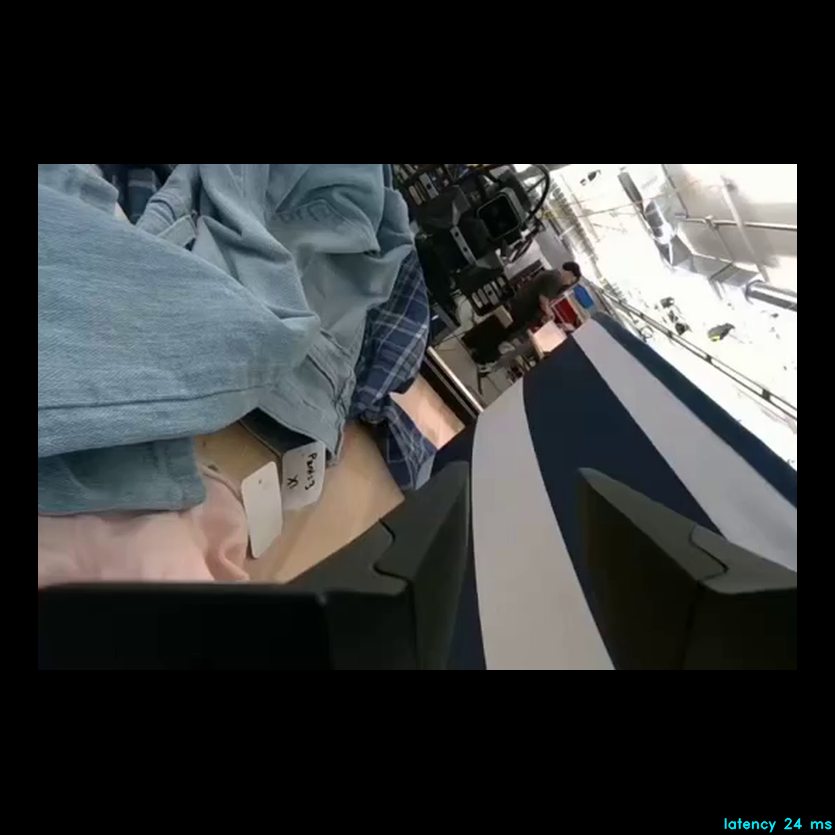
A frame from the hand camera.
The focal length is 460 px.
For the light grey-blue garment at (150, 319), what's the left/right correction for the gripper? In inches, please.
Left: 5.7 in

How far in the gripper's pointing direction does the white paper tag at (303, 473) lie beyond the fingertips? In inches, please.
7.3 in

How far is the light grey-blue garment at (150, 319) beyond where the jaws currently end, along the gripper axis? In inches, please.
3.6 in

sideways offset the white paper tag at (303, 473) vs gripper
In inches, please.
Left: 5.1 in

